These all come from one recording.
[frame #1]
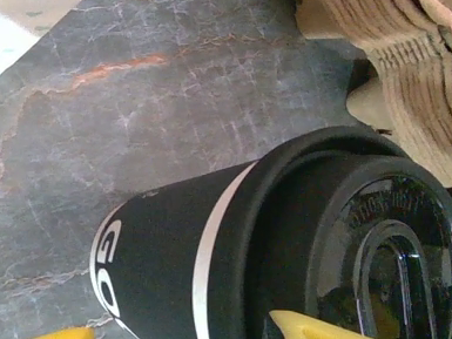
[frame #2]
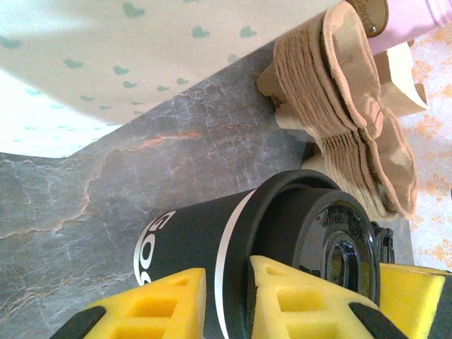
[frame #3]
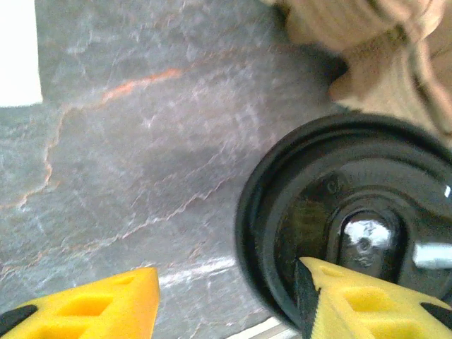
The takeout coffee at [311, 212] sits 103 millimeters from the camera.
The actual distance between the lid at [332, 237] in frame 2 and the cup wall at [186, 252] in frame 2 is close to 63 millimeters.
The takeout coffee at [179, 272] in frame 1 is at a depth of 118 millimeters.
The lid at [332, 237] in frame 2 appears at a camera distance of 118 millimeters.
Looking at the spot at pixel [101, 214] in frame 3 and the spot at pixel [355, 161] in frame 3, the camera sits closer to the spot at pixel [355, 161] in frame 3.
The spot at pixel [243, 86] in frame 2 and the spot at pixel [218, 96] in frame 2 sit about 38 millimeters from each other.
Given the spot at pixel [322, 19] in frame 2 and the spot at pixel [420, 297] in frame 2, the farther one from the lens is the spot at pixel [322, 19] in frame 2.
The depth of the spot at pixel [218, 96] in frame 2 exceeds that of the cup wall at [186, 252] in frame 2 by 127 millimeters.
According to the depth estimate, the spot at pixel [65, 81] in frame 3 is 155 millimeters from the camera.
